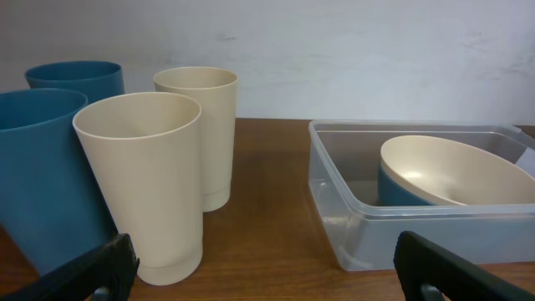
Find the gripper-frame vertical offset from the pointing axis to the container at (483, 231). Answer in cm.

You'd move 10.9cm down.

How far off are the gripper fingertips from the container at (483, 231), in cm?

Looks like 26.6cm.

